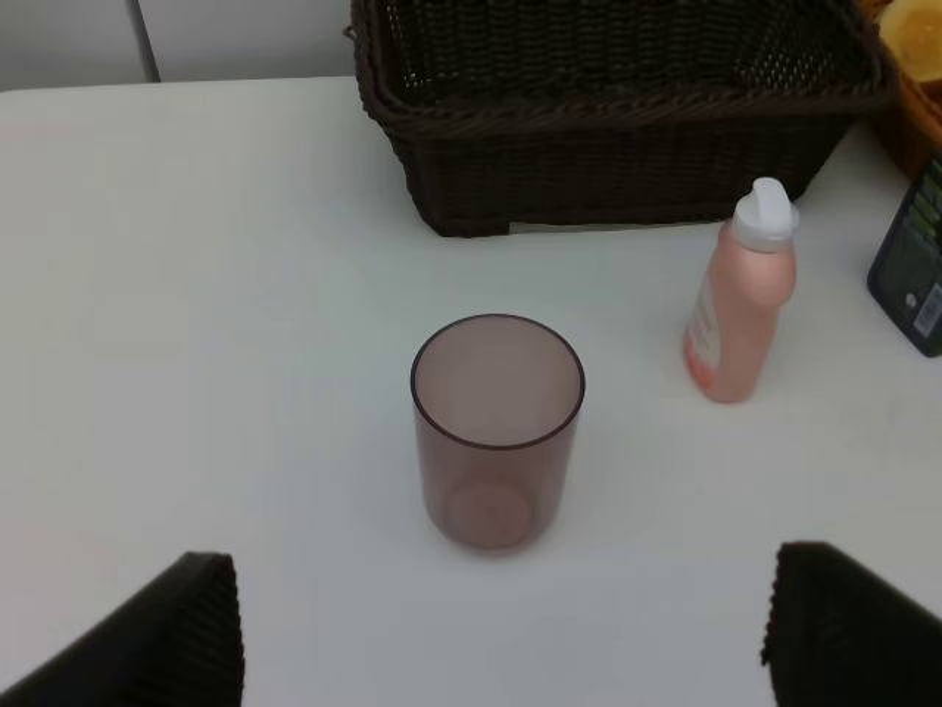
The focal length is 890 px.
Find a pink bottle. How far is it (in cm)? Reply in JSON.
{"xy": [739, 295], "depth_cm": 42.2}
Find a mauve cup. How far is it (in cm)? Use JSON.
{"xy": [496, 427], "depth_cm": 41.3}
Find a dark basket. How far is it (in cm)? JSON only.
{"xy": [618, 148], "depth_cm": 49.5}
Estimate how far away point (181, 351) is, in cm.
48.7
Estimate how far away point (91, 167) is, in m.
0.586
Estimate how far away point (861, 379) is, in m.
0.487
